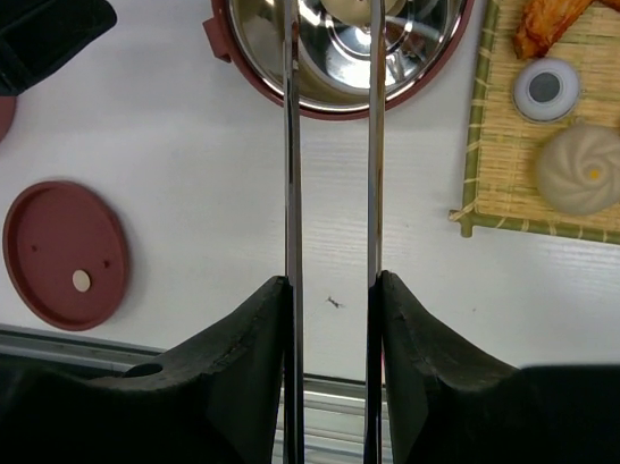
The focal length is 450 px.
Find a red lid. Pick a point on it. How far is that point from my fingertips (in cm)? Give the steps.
Where the fingertips would meet: at (335, 284), depth ~ 14.9 cm
Red lid: at (65, 243), depth ~ 42.7 cm
Forward = object depth - fingertip depth = 42.7 - 14.9 = 27.8 cm
Right of the fingertips ~ -26.9 cm
Down from the fingertips ~ -0.3 cm
Straight-line distance = sqrt(forward**2 + right**2 + down**2) = sqrt(27.8**2 + (-26.9)**2 + (-0.3)**2) = 38.7 cm
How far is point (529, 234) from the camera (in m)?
0.330
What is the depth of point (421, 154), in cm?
33.4
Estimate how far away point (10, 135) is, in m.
0.416
